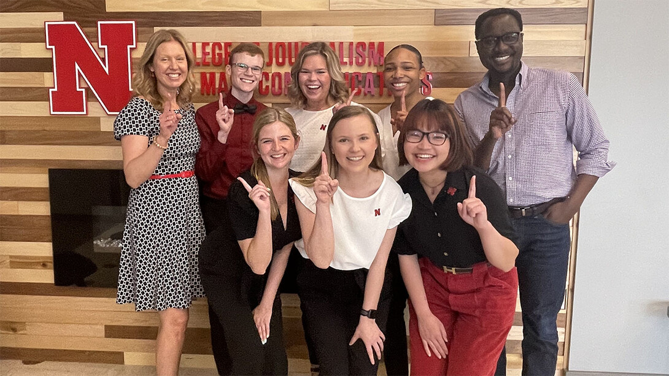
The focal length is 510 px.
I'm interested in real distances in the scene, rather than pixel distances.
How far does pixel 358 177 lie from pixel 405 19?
84 cm

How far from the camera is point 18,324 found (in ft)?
9.50

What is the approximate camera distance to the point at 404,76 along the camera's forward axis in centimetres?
234

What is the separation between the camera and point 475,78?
232 cm

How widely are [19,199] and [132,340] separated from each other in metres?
1.00

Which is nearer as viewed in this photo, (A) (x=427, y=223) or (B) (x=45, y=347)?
(A) (x=427, y=223)

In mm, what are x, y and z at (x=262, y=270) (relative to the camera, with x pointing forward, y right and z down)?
(2152, -305, 353)

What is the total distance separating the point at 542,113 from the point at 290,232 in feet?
3.94

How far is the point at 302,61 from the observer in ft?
7.41

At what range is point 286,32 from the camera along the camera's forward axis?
246 centimetres

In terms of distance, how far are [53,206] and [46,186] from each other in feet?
0.40

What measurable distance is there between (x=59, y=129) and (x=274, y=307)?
1.50m

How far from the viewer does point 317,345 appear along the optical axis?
2119 mm

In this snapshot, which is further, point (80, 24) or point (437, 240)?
point (80, 24)

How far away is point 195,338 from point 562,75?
2.31m

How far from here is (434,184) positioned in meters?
2.13

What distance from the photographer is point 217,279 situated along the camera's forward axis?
7.28 feet

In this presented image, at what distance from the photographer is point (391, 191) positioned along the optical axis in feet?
6.99

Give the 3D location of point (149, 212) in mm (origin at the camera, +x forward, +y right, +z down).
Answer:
(2266, -830, 110)

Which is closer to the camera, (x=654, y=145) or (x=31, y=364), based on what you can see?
(x=654, y=145)

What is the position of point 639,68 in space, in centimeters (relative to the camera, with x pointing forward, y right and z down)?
(225, 136, -53)
